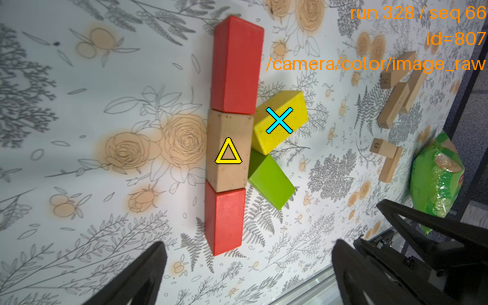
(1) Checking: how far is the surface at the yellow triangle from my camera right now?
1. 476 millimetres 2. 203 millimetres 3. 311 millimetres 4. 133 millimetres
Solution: 4
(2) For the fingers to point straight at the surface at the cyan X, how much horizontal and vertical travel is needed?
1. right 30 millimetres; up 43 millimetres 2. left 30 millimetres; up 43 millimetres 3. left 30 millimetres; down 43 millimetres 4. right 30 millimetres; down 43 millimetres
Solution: 1
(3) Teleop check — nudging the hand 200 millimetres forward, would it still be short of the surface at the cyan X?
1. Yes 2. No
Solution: 2
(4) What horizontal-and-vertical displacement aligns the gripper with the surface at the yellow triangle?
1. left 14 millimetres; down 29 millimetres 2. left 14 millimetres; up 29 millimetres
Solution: 2
